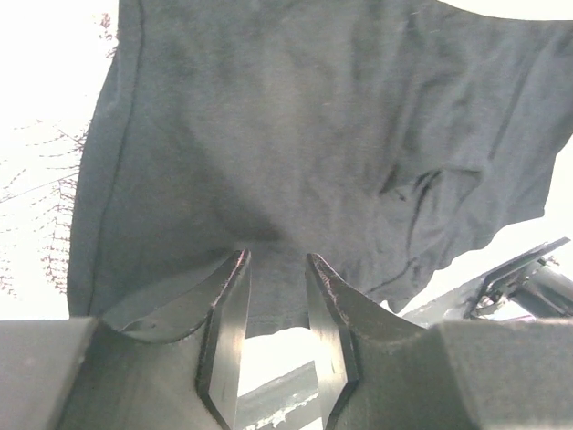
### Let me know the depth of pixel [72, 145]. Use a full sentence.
The depth of pixel [72, 145] is 10.0 cm.

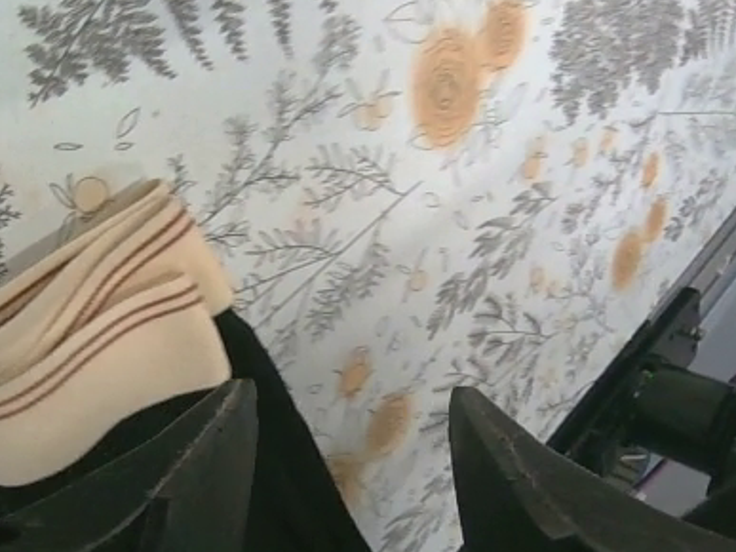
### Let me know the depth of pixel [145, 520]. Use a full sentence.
The depth of pixel [145, 520] is 7.9 cm.

